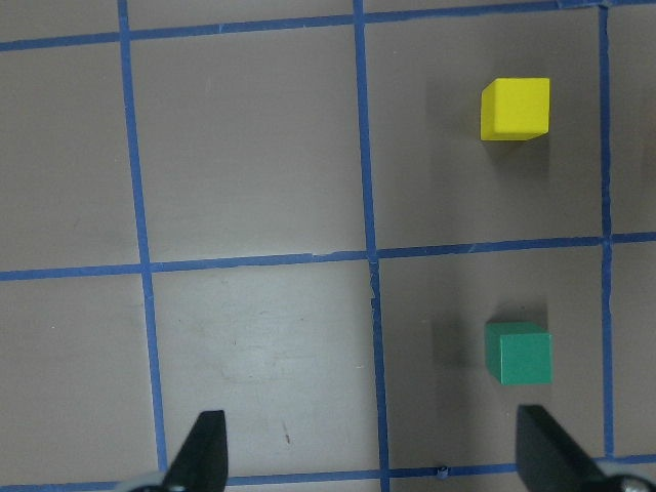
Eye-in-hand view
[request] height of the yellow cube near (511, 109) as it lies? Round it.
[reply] In this pose, the height of the yellow cube near (511, 109) is 0.05m.
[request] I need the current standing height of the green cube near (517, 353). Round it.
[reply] The green cube near (517, 353) stands 0.06m high.
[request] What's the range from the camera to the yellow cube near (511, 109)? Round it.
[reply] The distance from the camera to the yellow cube near (511, 109) is 0.43m.
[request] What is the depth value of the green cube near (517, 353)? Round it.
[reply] The picture puts the green cube near (517, 353) at a depth of 0.45m.
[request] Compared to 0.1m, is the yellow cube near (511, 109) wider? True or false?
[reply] False
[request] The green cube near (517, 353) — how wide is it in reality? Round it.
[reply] For the green cube near (517, 353), the width is 0.06m.
